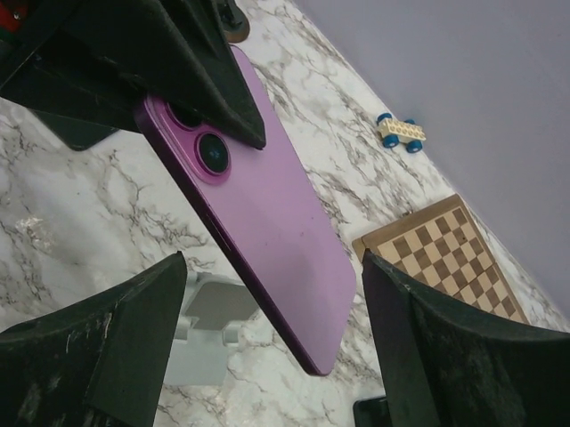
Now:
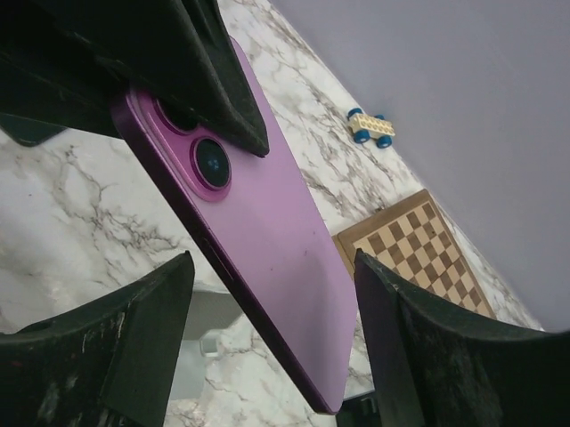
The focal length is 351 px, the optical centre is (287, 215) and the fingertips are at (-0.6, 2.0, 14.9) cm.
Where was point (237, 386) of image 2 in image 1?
[257, 378]
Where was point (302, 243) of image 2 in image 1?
[299, 225]
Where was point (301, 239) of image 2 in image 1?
[298, 222]
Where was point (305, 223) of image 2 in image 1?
[303, 209]
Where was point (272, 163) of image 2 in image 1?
[272, 155]
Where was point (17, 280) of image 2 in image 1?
[65, 268]
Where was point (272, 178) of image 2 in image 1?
[271, 168]
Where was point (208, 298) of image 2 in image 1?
[228, 290]
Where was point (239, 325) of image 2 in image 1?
[260, 320]
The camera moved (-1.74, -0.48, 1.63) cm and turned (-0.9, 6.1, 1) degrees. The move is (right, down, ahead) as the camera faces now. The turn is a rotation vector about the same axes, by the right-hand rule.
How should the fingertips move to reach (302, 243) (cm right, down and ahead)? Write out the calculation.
Match in image 1: (299, 225)
Lens distortion: small
With the camera's turn undone = (299, 225) rotated by (0.9, -6.1, -1) degrees = (262, 220)
Parallax in x = 262 − 302 = -40 px
Pixels from centre = 262 − 287 = -25 px
Depth = (focal length × move right − pixels from centre × move ahead) / parallax = (351 × (-1.74) − (-25) × 1.63) / (-40) = (-610.74 − (-40.75)) / (-40) = -569.99 / (-40) = 14.2 cm
Right of the camera = (x − centre x) × depth / focal length = (302 − 287) × 14.2 / 351 = 0.6 cm
Down from the camera = (y − centre y) × depth / focal length = (243 − 215) × 14.2 / 351 = 1.1 cm
From the fingertips = (right, down, depth) − fingertips = (0.6, 1.1, 14.2) − (-0.6, 2.0, 14.9) = (1.2, -0.9, -0.7) cm
Between the fingers? maybe
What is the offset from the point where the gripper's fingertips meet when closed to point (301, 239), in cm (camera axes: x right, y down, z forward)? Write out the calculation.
Match in image 1: (298, 222)
Lens distortion: small
With the camera's turn undone = (298, 222) rotated by (0.9, -6.1, -1) degrees = (261, 217)
Parallax in x = 261 − 301 = -40 px
Pixels from centre = 261 − 287 = -26 px
Depth = (focal length × move right − pixels from centre × move ahead) / parallax = (351 × (-1.74) − (-26) × 1.63) / (-40) = (-610.74 − (-42.38)) / (-40) = -568.36 / (-40) = 14.2 cm
Right of the camera = (x − centre x) × depth / focal length = (301 − 287) × 14.2 / 351 = 0.6 cm
Down from the camera = (y − centre y) × depth / focal length = (239 − 215) × 14.2 / 351 = 1.0 cm
From the fingertips = (right, down, depth) − fingertips = (0.6, 1.0, 14.2) − (-0.6, 2.0, 14.9) = (1.2, -1.0, -0.7) cm
Between the fingers? maybe
